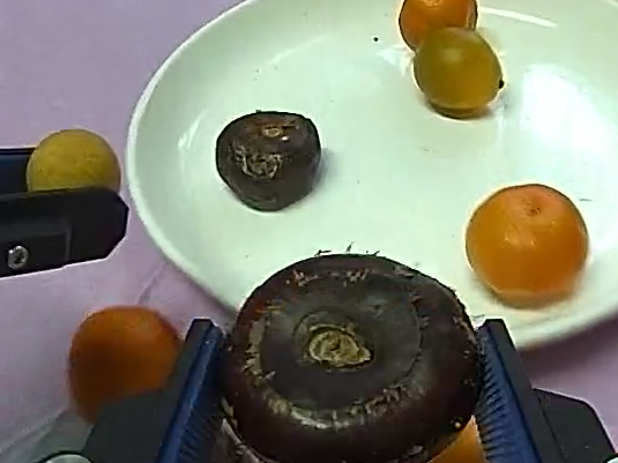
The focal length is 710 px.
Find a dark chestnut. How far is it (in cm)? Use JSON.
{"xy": [351, 381], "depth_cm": 10.2}
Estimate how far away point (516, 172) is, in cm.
30.0
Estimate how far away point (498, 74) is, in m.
0.318
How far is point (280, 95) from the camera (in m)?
0.354
